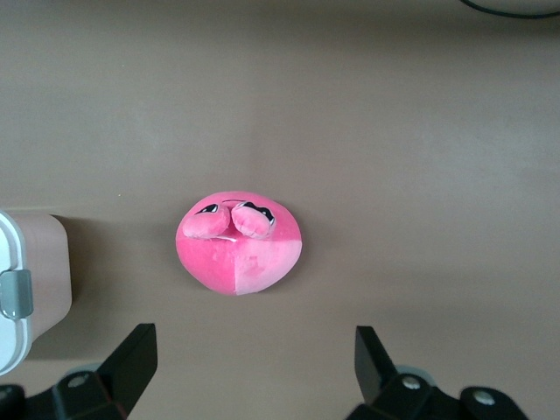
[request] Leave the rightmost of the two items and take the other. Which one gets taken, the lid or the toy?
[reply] the lid
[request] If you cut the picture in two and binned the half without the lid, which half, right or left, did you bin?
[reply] right
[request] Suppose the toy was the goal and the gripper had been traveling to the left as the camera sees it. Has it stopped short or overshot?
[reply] stopped short
